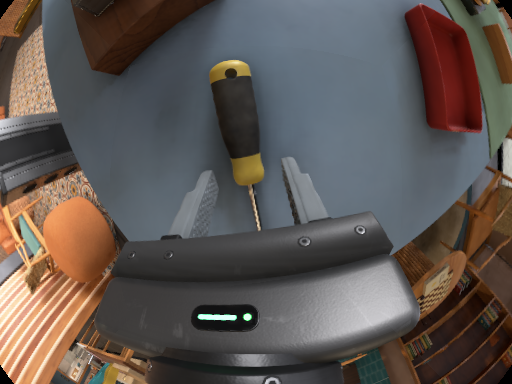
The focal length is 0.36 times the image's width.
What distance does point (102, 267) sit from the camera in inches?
40.69

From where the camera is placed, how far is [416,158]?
156mm

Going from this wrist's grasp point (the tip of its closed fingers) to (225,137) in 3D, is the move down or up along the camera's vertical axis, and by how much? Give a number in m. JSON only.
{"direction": "up", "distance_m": 0.026}

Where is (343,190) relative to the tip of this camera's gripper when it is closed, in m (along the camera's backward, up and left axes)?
(-0.021, -0.013, -0.094)

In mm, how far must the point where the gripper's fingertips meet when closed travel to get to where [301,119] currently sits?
68

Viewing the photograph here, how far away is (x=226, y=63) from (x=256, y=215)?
0.130 meters

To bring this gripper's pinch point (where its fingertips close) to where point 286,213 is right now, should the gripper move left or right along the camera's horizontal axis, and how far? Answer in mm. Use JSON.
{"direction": "right", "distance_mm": 37}

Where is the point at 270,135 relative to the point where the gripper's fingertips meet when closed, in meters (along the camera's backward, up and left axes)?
(-0.006, 0.035, -0.019)

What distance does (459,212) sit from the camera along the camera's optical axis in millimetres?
1080

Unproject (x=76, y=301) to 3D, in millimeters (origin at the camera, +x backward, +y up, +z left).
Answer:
(-987, -1087, 1782)

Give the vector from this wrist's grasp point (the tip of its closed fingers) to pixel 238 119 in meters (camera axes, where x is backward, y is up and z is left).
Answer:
(0.026, 0.038, 0.006)

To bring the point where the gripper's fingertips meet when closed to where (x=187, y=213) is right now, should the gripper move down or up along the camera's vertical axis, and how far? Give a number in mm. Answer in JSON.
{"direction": "down", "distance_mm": 27}

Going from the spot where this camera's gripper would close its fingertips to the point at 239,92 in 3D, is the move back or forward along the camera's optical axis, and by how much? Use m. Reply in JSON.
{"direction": "back", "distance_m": 0.033}

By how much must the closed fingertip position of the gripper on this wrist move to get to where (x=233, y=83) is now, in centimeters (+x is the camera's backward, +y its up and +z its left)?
(3.6, 6.2, 1.0)

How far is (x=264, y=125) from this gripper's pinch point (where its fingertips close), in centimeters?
4.6

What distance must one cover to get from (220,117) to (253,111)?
0.025 m

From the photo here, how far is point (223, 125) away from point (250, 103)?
2.6cm

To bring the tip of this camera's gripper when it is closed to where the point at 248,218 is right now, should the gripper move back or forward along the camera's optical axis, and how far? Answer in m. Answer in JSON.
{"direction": "forward", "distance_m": 0.034}

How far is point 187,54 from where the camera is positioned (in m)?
0.132

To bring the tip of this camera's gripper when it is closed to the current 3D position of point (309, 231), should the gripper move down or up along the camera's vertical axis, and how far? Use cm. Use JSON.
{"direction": "down", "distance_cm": 2.8}
